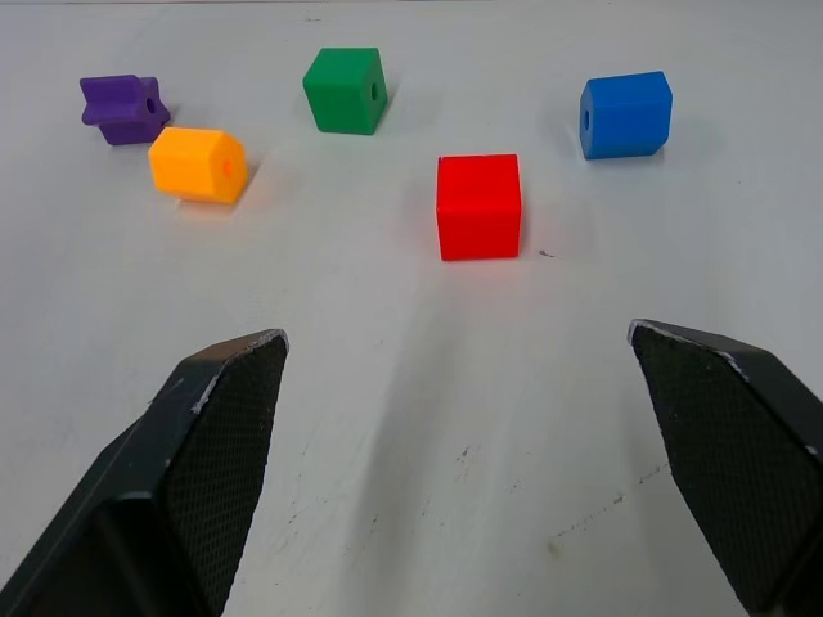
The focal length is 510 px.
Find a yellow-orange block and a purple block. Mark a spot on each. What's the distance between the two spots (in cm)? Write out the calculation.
Yellow-orange block: at (198, 163), depth ~ 20.7 cm
Purple block: at (124, 106), depth ~ 24.6 cm
Offset across the image ~ 6.7 cm
Depth offset = 24.6 - 20.7 = 3.9 cm
Straight-line distance = sqrt(offset across the image**2 + depth offset**2) = sqrt(6.7**2 + 3.9**2) = 7.8 cm
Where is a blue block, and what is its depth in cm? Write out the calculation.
Pixel: (626, 108)
Edge pixels: (623, 77), (628, 156)
Span in the image = sqrt((628 - 623)**2 + (156 - 77)**2) = 79 px
True span ~ 3.1 cm
Depth = focal length * true span / span in the image = 510 * 3.1 / 79 = 20.0 cm
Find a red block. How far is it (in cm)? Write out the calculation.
Pixel: (479, 187)
Edge pixels: (476, 155), (481, 257)
Span in the image = sqrt((481 - 476)**2 + (257 - 155)**2) = 102 px
True span ~ 3.7 cm
Depth = focal length * true span / span in the image = 510 * 3.7 / 102 = 18.5 cm
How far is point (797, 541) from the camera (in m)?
0.060
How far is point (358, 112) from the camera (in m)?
0.230
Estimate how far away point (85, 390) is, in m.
0.177
